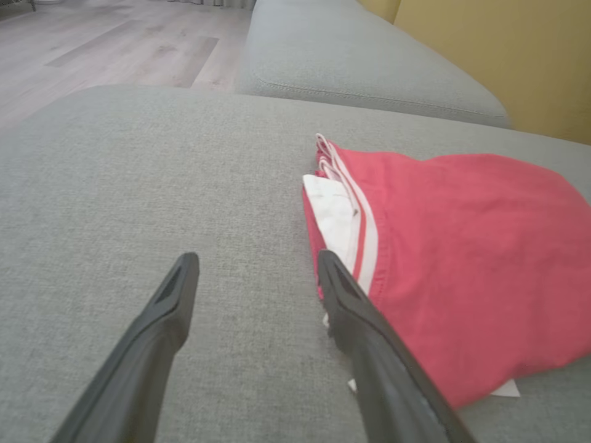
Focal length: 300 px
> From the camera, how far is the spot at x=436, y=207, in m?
0.201 m.
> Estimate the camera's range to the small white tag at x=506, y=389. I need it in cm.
15.6 cm.
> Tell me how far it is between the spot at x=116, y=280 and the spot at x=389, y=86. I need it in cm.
59.9 cm.
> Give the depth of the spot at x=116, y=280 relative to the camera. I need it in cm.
15.4 cm.
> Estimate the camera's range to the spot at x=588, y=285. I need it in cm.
18.1 cm.
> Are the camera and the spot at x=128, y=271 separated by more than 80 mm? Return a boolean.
True
